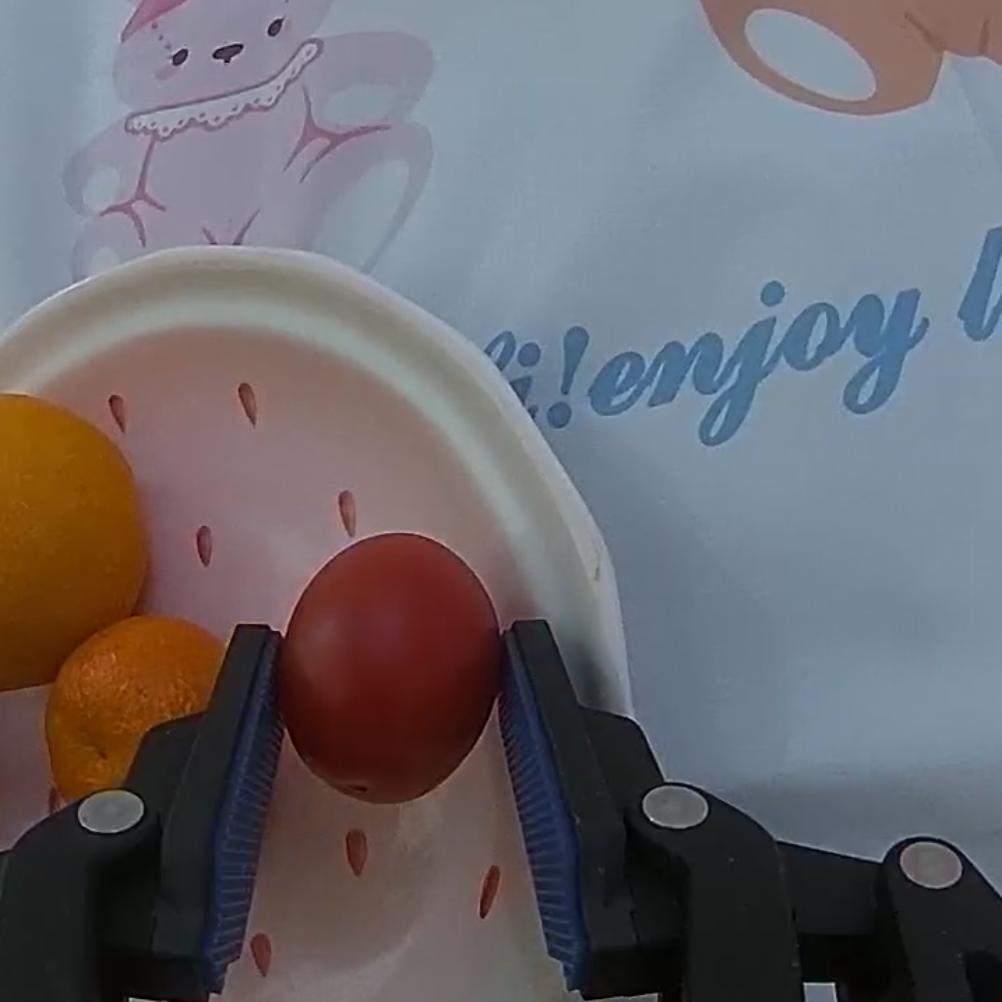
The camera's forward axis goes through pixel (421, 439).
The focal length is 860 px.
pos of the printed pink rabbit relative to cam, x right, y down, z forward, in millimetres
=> (-30, -72, 197)
